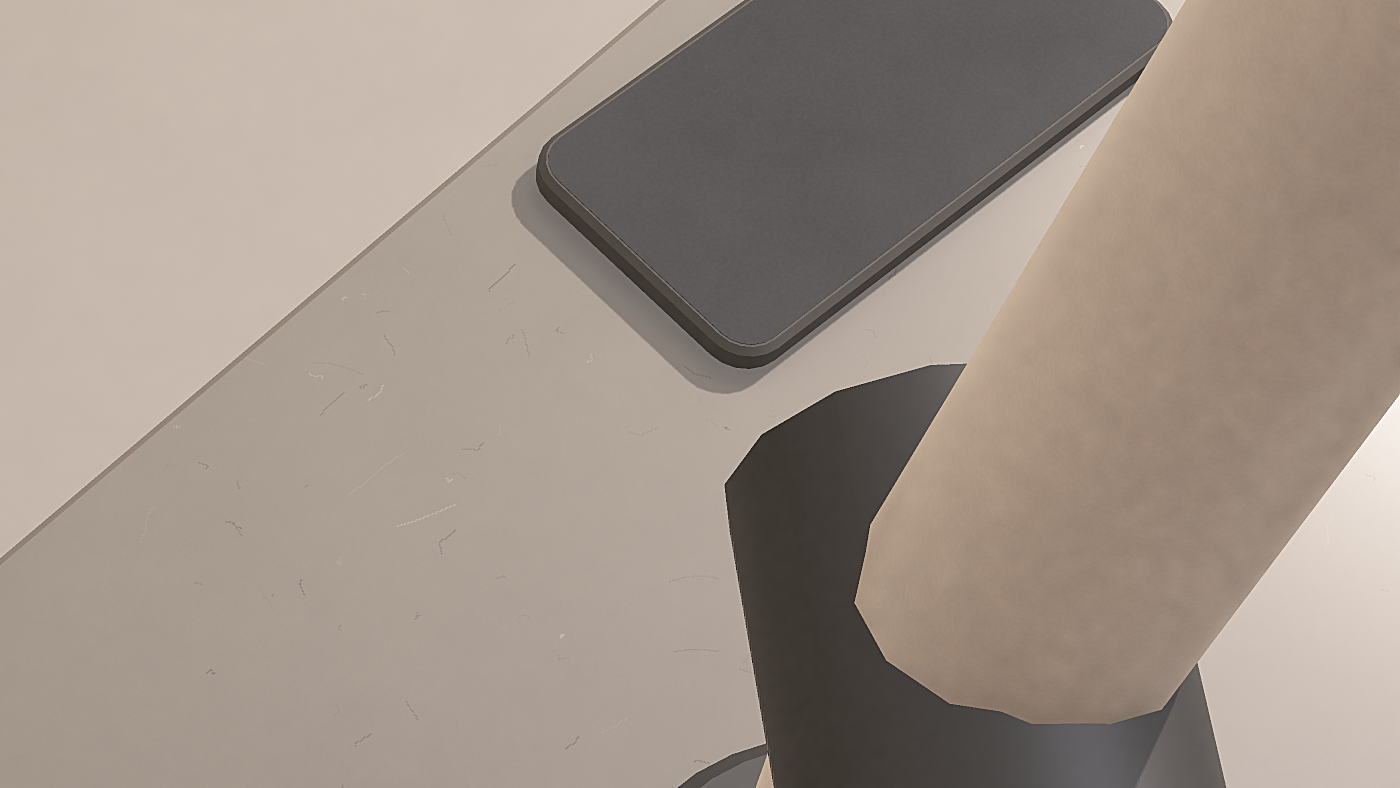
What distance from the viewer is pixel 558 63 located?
1973 mm

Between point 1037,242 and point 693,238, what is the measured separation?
8.0cm

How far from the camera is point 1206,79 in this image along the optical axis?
1.967 ft

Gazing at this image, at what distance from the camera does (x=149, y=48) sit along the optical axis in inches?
76.52

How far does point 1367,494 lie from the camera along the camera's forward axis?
0.961 meters

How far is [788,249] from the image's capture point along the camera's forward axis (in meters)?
0.962

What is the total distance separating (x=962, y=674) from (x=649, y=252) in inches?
10.61

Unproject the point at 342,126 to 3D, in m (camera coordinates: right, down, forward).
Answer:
(-0.157, -0.118, 1.937)

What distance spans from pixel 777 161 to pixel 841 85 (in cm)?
2.7

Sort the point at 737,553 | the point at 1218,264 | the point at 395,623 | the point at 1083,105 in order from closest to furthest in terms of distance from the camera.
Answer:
1. the point at 1218,264
2. the point at 737,553
3. the point at 395,623
4. the point at 1083,105

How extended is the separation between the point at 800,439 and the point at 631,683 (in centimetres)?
17.4

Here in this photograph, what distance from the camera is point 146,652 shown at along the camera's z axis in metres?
0.895

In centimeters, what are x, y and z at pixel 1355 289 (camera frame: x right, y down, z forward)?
(9.0, -1.4, 60.5)

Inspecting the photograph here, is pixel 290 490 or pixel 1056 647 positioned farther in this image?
pixel 290 490

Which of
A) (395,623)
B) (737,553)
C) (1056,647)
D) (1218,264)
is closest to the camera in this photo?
(1218,264)

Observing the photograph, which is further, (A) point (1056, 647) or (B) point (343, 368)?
(B) point (343, 368)

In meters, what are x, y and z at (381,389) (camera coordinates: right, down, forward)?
(-0.068, -0.001, 0.937)

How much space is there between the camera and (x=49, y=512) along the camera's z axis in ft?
5.944

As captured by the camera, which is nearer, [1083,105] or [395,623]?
[395,623]

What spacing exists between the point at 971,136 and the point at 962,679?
301 mm

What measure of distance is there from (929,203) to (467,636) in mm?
150

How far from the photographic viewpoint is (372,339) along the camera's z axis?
0.943m

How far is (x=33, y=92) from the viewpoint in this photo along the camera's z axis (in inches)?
75.66
